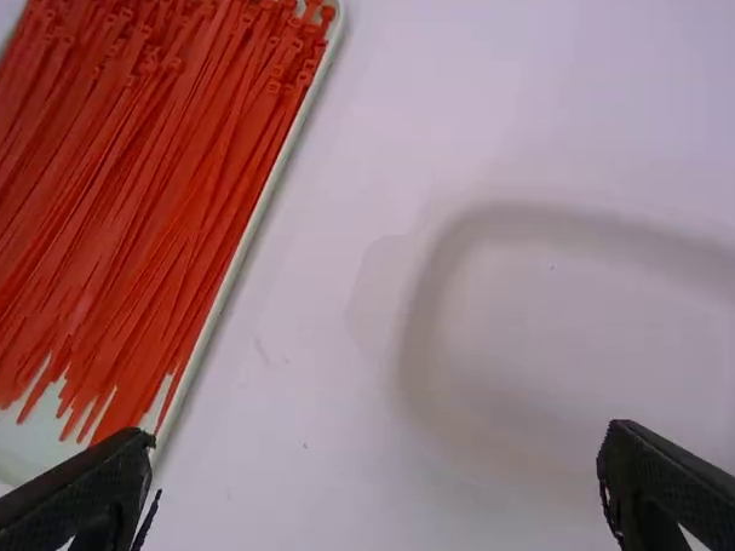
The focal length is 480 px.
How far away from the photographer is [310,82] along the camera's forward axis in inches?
12.00

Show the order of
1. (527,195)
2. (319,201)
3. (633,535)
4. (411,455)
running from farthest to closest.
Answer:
1. (319,201)
2. (527,195)
3. (411,455)
4. (633,535)

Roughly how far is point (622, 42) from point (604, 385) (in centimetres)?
20.8

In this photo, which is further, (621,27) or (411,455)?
(621,27)

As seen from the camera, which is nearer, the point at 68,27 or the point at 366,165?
the point at 366,165

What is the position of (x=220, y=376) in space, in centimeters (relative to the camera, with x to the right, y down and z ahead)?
(-8.7, 6.0, 28.2)

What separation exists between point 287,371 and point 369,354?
0.161ft

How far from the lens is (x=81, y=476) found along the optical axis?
0.074 meters

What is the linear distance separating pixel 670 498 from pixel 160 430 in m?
0.267

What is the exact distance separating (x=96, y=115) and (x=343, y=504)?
12.05 inches

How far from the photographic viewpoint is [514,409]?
24.6cm

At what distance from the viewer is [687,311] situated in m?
0.241

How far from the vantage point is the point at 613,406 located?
9.36 inches

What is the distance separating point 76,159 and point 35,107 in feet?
0.190

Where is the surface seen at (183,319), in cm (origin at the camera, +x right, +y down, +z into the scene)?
(-11.1, 2.6, 28.9)

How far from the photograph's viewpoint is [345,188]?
0.297m

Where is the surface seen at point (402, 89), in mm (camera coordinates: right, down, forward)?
(23, -121, 307)

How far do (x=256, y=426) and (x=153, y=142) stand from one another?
200 millimetres

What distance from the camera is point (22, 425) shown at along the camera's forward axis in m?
0.297

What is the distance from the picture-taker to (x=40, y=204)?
1.074 ft

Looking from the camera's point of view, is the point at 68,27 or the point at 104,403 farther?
the point at 68,27

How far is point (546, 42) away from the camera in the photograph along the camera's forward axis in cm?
29.7

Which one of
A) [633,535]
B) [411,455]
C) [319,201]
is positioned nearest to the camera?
[633,535]
